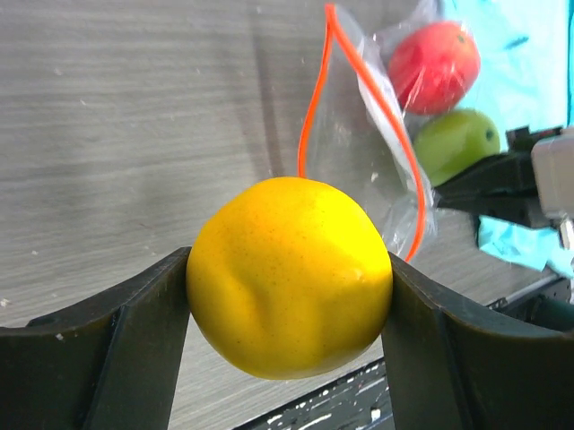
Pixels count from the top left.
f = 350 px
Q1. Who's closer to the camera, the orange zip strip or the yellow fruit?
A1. yellow fruit

